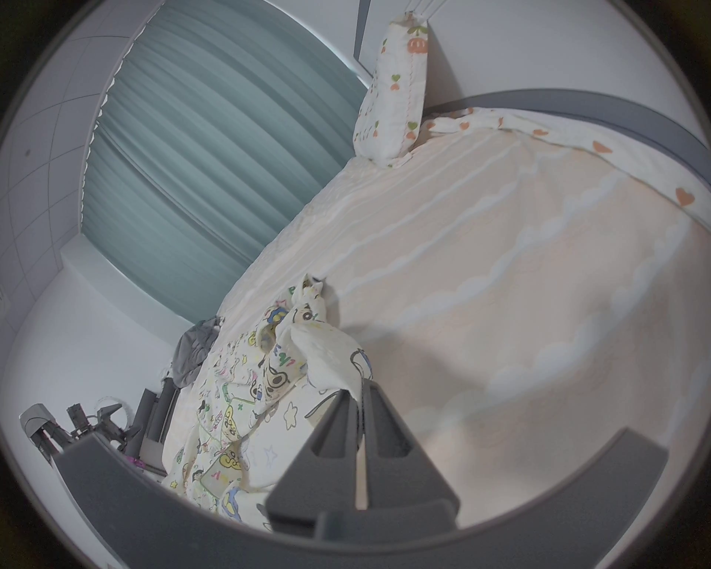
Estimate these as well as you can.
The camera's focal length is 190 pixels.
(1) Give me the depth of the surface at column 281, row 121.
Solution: About 40in.
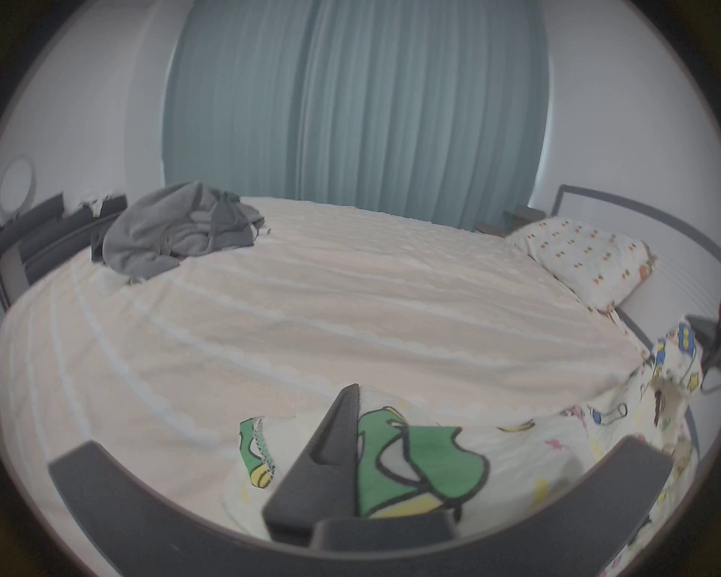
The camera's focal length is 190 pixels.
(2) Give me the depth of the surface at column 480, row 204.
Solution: About 47in.
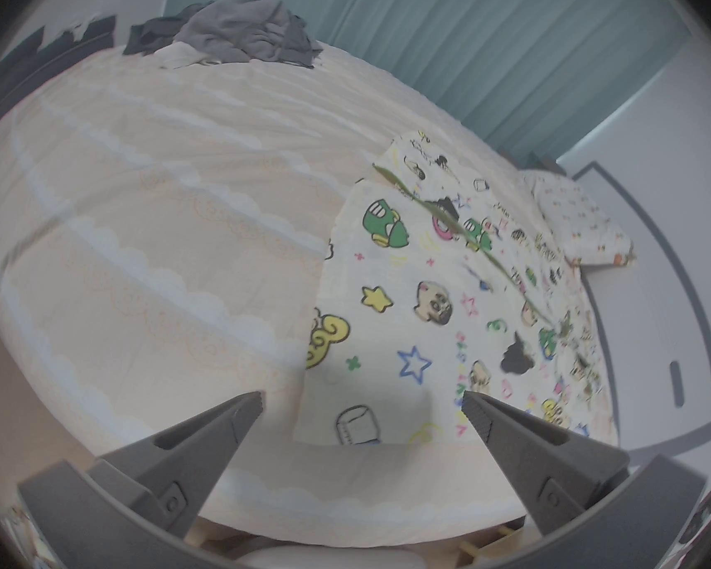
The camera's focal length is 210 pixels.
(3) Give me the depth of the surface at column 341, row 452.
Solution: About 4in.
